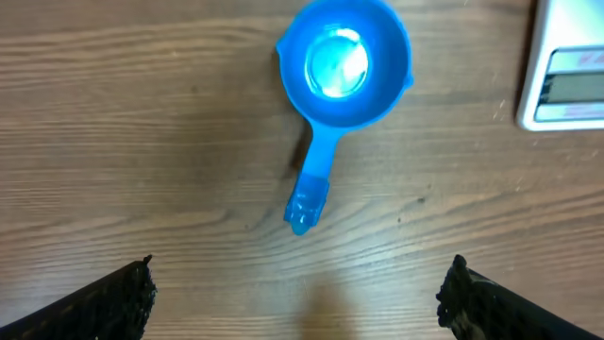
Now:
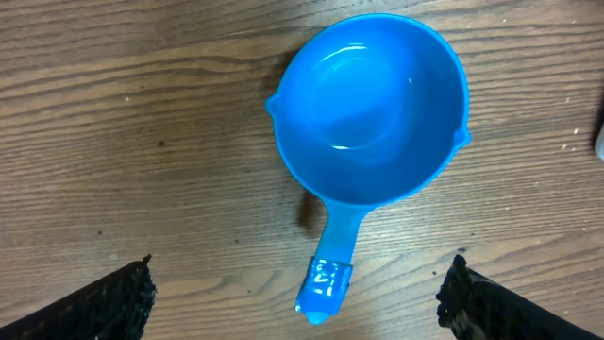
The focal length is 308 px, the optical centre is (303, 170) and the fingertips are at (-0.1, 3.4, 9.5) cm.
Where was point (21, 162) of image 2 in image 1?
[85, 97]
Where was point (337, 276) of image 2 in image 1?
[317, 190]
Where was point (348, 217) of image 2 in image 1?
[328, 137]
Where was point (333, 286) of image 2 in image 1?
[314, 200]
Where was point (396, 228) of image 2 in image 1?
[367, 175]
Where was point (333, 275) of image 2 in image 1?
[314, 189]
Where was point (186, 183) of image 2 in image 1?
[207, 123]
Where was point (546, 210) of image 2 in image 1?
[486, 169]
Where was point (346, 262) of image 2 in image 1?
[325, 177]
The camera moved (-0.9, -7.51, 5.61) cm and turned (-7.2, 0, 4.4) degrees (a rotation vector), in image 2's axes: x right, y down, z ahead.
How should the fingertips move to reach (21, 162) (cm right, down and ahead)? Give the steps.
In image 1: (85, 97)
Lens distortion: small
With the camera's turn undone = (85, 97) rotated by (7.2, 0, -4.4) degrees = (71, 73)
Parallax in y = 73 - 162 = -89 px
Pixels from centre = 73 - 170 = -97 px
Depth = (focal length * move down - pixels from centre * move ahead) / parallax = (308 * (-7.51) - (-97) * 5.61) / (-89) = (-2313.08 - (-544.17)) / (-89) = -1768.91 / (-89) = 19.9 cm
Right of the camera ≈ -18.5 cm
Down from the camera ≈ -0.5 cm
Offset = (right, down, depth) - fingertips = (-18.5, -0.5, 19.9) - (-0.1, 3.4, 9.5) = (-18.4, -3.9, 10.4) cm
Is that point where the fingertips would close? no
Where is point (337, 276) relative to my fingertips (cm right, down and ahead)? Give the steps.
In image 1: (317, 190)
Lens distortion: small
With the camera's turn undone = (317, 190) rotated by (7.2, 0, -4.4) degrees = (317, 150)
Parallax in y = 150 - 276 = -126 px
Pixels from centre = 150 - 170 = -20 px
Depth = (focal length * move down - pixels from centre * move ahead) / parallax = (308 * (-7.51) - (-20) * 5.61) / (-126) = (-2313.08 - (-112.2)) / (-126) = -2200.88 / (-126) = 17.5 cm
Right of the camera = (x - centre x) * depth / focal length = (337 - 303) * 17.5 / 308 = 1.9 cm
Down from the camera = (y - centre y) * depth / focal length = (276 - 170) * 17.5 / 308 = 6.0 cm
Offset = (right, down, depth) - fingertips = (1.9, 6.0, 17.5) - (-0.1, 3.4, 9.5) = (2.0, 2.6, 8.0) cm
Is that point where the fingertips would close? no
